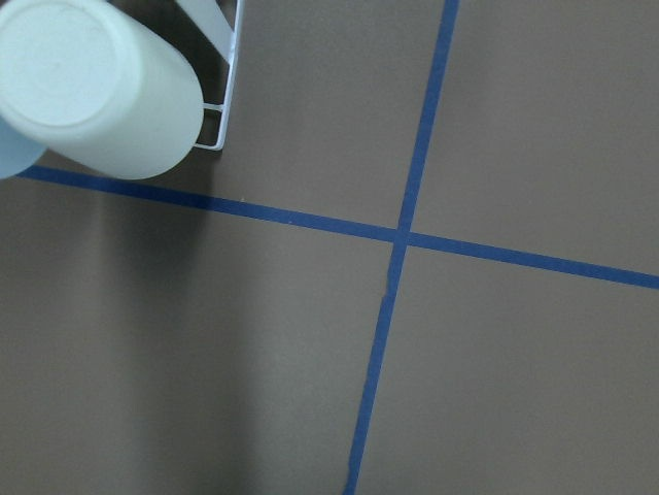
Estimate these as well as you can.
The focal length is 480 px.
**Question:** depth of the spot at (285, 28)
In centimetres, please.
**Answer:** 32.2 cm.

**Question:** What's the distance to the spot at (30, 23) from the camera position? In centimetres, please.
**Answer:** 16.7 cm.

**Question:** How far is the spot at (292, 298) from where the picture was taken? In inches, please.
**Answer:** 13.7 in.

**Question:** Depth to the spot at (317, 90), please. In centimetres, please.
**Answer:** 32.8 cm.

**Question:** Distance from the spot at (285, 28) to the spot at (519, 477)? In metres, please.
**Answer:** 0.379 m.

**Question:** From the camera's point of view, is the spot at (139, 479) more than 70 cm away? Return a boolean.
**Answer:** False

